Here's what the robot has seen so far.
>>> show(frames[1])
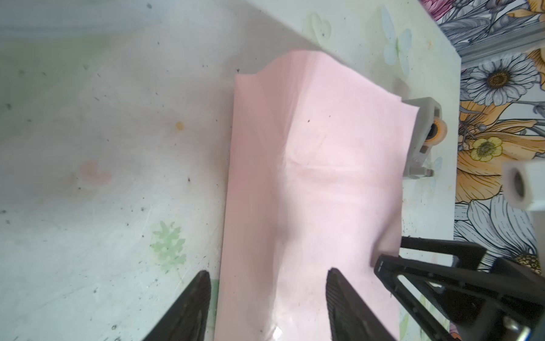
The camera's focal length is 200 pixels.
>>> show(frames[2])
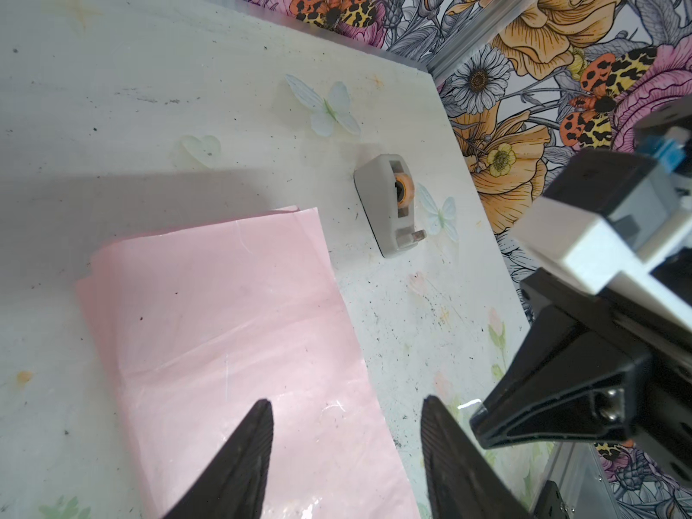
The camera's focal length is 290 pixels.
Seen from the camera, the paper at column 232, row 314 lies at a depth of 0.174 m.
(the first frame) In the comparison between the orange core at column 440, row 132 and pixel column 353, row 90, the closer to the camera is pixel column 353, row 90.
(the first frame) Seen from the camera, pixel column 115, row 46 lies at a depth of 0.130 m.
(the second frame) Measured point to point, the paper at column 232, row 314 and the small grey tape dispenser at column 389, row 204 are 0.237 m apart.
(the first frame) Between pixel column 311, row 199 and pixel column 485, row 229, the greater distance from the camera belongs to pixel column 485, row 229.
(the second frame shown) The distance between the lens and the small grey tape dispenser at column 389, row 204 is 0.355 m.
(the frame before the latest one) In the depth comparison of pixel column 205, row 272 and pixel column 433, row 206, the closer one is pixel column 205, row 272.
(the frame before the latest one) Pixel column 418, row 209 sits 0.400 m from the camera.
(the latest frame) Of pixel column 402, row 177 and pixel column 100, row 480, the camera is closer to pixel column 100, row 480.
